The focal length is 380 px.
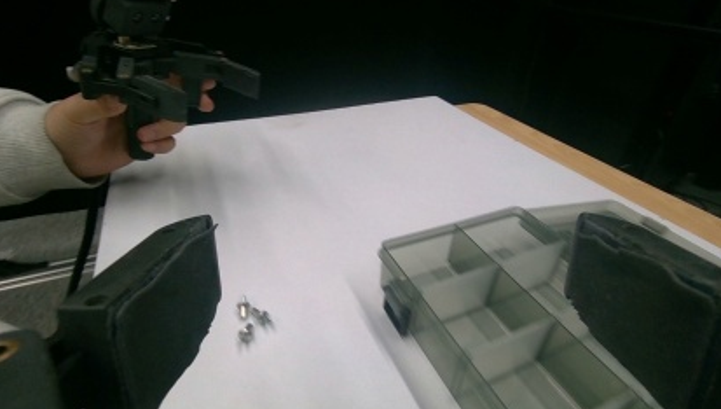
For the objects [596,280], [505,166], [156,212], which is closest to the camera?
[596,280]

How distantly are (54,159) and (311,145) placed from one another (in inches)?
10.26

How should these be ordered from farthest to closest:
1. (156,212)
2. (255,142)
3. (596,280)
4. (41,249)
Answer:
1. (41,249)
2. (255,142)
3. (156,212)
4. (596,280)

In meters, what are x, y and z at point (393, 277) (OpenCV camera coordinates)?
(0.022, 0.048, 0.249)

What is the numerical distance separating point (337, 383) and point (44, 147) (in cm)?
32.9

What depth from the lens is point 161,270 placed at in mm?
66

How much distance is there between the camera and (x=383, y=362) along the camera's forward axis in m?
0.23

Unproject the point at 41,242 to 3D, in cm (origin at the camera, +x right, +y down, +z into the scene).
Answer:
(-109.1, 12.9, 127.6)

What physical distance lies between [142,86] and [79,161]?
0.453 ft

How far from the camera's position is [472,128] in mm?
544

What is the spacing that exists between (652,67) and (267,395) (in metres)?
1.48

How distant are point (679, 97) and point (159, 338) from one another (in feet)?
5.17

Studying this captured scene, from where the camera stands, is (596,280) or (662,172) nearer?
(596,280)

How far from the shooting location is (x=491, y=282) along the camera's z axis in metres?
0.26

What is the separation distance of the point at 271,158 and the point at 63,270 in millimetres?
1155

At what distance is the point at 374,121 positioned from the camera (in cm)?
56.1

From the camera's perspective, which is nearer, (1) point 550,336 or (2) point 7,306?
(1) point 550,336

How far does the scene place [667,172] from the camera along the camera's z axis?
1.31m

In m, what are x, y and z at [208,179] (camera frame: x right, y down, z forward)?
(-0.163, -0.027, 0.406)

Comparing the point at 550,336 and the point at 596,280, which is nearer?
the point at 596,280

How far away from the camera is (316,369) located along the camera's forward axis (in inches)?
8.95

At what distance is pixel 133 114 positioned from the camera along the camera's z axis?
33.7 cm

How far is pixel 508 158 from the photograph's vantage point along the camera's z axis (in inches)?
18.36
